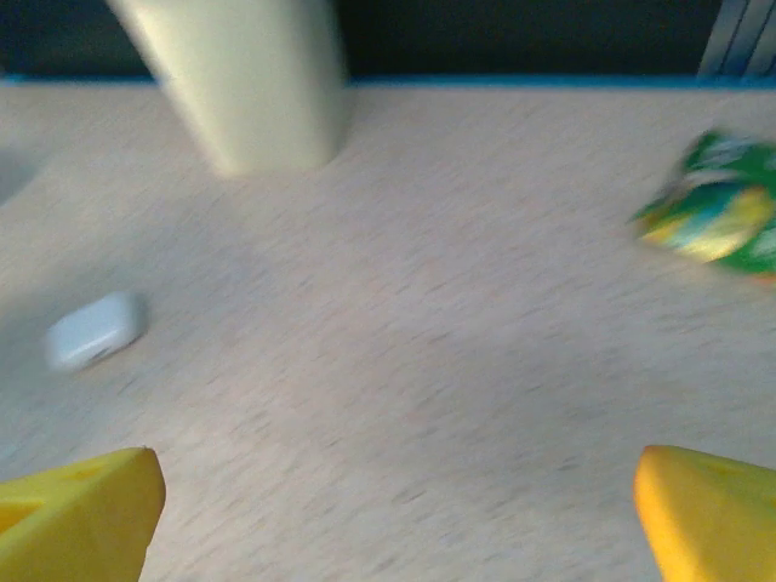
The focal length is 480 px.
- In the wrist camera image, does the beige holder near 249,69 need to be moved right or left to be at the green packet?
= right
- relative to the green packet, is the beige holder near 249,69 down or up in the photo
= up
